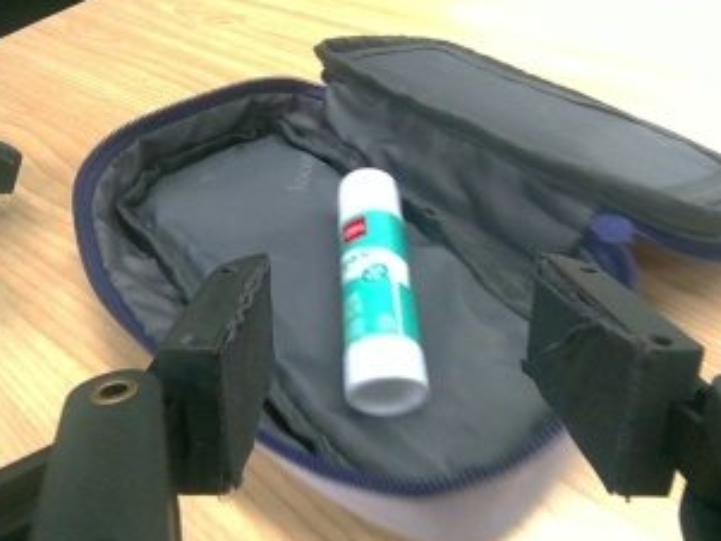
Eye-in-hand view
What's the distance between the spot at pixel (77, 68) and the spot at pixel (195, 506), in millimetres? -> Around 342 millimetres.
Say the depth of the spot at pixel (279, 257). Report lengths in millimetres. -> Around 219 millimetres.
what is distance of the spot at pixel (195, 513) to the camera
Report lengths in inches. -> Around 6.4 inches.
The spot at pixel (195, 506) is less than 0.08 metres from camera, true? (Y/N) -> N.
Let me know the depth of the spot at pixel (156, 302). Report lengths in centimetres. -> Around 19.2 centimetres.
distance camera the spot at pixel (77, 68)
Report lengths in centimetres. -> Around 37.3 centimetres.
